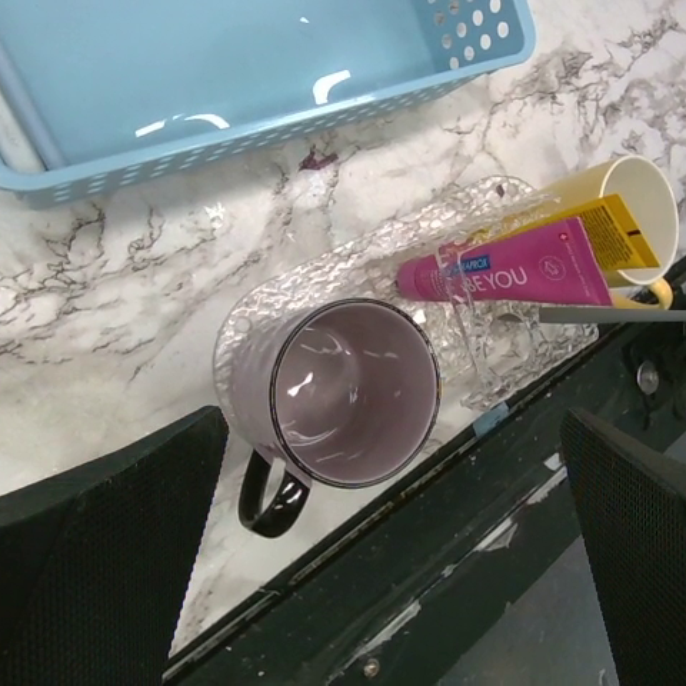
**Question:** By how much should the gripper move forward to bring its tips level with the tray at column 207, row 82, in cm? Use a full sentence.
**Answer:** Projected onto the approach axis, the distance from the fingertips to the tray at column 207, row 82 comes to 23.3 centimetres.

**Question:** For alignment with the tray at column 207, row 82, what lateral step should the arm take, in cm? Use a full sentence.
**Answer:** The lateral shift required before the jaws line up with the tray at column 207, row 82 is 11.0 centimetres left.

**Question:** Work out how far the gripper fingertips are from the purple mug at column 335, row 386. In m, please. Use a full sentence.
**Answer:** The purple mug at column 335, row 386 lies roughly 0.196 metres from the fingertips.

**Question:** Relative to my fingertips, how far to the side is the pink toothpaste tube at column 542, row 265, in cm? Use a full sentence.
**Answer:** The lateral offset of the pink toothpaste tube at column 542, row 265 from the gripper fingertips is 6.7 centimetres right.

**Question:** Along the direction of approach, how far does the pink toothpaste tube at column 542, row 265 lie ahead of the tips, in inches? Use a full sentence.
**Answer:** Along the tool axis, the pink toothpaste tube at column 542, row 265 sits beyond the tool tip by 4.9 inches.

